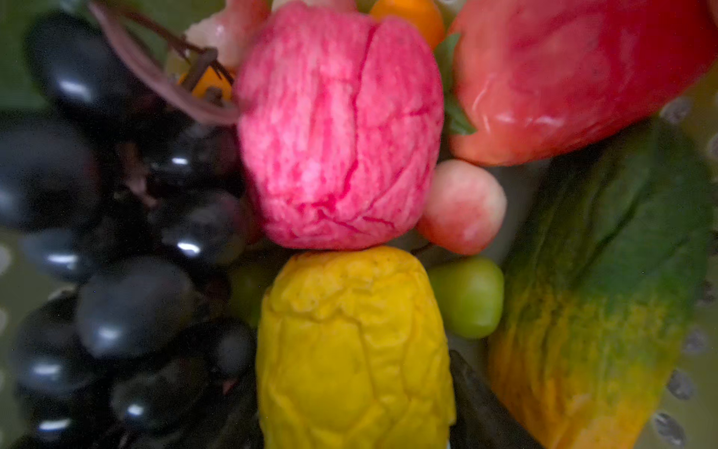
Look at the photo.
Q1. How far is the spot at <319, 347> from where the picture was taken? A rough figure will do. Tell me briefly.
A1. About 6 cm from the camera.

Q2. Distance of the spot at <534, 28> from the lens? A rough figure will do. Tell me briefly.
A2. About 7 cm.

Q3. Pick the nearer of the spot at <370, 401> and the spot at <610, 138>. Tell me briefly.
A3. It's the spot at <370, 401>.

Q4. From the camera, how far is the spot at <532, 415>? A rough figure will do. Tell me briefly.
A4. It's roughly 8 cm from the lens.

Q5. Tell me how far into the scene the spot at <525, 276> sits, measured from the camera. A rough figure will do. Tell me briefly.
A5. About 10 cm from the camera.

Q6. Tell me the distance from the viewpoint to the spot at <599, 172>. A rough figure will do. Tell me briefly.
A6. The camera is 8 cm from the spot at <599, 172>.

